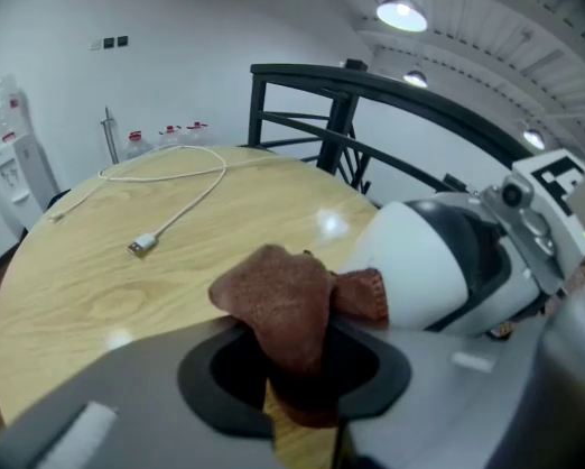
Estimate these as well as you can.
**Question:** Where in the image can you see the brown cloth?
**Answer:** [282, 299]

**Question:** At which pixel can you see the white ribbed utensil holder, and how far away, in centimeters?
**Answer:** Not in view

